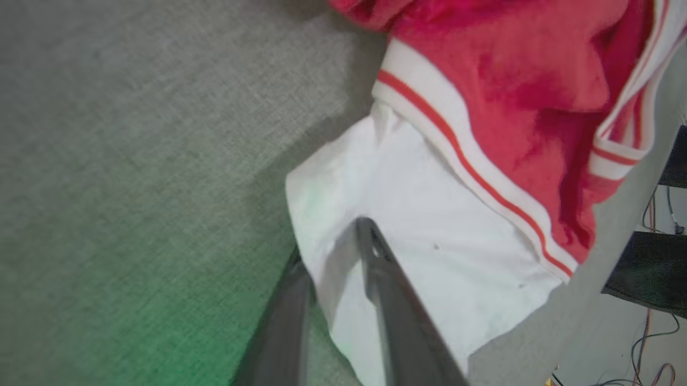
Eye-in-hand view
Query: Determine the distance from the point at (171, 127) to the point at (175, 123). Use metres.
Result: 0.002 m
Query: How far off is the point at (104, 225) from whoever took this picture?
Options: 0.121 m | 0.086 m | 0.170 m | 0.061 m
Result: 0.086 m
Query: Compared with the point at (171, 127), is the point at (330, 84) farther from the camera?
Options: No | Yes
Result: Yes
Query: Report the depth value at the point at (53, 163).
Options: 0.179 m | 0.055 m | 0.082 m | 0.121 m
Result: 0.082 m
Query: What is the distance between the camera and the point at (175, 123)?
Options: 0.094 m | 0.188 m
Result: 0.094 m
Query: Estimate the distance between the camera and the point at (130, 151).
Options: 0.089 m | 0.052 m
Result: 0.089 m
